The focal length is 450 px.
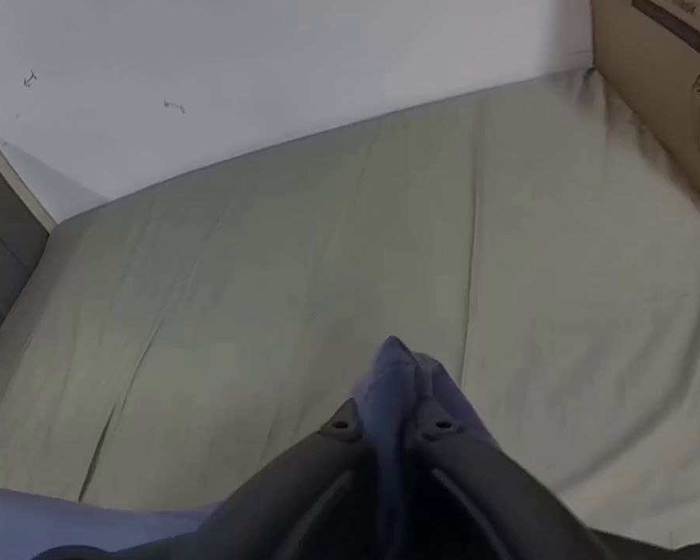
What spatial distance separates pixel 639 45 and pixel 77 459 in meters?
1.15

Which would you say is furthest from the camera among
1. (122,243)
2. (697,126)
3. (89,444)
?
(122,243)

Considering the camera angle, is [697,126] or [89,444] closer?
[697,126]

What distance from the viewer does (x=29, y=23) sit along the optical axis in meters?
0.75

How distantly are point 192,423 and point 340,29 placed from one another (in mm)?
753

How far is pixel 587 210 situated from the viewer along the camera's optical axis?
1.873ft

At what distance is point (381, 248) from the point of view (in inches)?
26.08

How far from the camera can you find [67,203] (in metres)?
1.13

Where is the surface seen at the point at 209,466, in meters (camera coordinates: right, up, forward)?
(-0.178, -0.237, 0.522)

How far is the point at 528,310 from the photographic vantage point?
51.2 centimetres

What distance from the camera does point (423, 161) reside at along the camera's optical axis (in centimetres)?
76.5

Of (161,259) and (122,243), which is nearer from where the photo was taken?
(161,259)

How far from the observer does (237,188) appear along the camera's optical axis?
0.91 metres

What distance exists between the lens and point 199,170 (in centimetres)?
103.6

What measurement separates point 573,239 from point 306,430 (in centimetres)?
42.1

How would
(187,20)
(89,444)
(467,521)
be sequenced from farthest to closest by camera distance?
1. (187,20)
2. (89,444)
3. (467,521)

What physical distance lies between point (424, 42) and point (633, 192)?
1.691ft

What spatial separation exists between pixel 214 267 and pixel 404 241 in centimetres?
33.8

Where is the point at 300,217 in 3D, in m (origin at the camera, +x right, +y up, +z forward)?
(-0.088, 0.108, 0.775)

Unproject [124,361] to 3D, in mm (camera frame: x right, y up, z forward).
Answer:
(-377, -145, 689)

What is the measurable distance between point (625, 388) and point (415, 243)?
0.35 metres

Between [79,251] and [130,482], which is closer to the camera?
[130,482]

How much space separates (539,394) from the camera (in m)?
0.44
